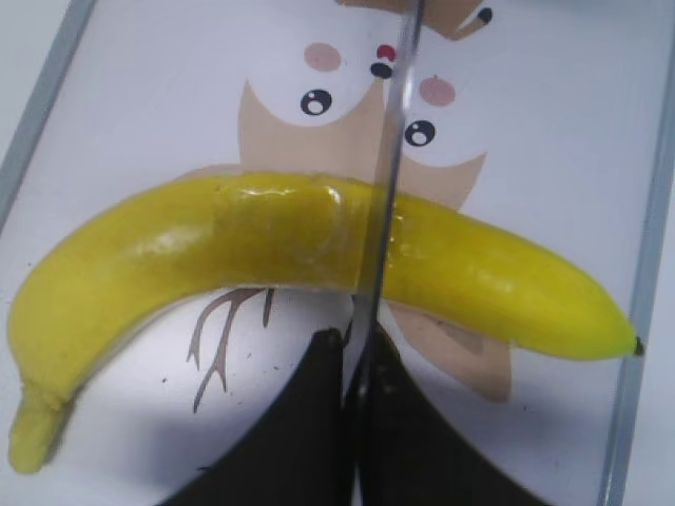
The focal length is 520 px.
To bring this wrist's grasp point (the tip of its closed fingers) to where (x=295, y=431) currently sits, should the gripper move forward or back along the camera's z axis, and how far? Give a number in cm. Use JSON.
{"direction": "back", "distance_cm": 4.2}

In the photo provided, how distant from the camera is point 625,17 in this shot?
0.191 m

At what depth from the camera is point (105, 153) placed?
0.171m

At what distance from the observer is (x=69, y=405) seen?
0.162 m

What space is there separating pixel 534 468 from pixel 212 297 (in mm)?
119

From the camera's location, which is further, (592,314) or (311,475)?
(592,314)

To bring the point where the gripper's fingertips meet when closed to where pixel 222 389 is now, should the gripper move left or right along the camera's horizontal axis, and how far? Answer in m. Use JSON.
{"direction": "left", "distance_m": 0.040}

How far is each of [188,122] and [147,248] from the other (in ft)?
0.172

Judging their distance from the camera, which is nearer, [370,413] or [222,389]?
[370,413]

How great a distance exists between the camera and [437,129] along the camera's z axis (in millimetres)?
180

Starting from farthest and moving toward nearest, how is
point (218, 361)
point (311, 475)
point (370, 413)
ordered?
1. point (218, 361)
2. point (370, 413)
3. point (311, 475)

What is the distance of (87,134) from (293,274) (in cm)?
8.7

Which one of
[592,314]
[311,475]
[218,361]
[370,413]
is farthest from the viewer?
[218,361]

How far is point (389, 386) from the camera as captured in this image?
0.093 metres

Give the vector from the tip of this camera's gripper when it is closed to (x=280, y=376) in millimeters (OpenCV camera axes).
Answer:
(-22, 13, 48)

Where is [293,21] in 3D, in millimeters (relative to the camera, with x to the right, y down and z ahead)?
(-16, -74, 180)

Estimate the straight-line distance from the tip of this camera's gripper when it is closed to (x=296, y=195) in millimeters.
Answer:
53

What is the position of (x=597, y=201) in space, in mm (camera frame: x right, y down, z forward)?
(90, -12, 182)

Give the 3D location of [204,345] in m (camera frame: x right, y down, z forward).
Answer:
(-0.044, 0.035, 0.167)

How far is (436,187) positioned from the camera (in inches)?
7.01

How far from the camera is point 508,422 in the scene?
17.2cm

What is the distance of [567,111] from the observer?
18.5 centimetres

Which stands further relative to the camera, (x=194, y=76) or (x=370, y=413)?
(x=194, y=76)

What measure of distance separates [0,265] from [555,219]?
0.183 meters

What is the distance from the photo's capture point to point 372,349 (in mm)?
108

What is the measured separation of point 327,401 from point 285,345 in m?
0.082

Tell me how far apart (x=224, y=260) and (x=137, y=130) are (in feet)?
0.204
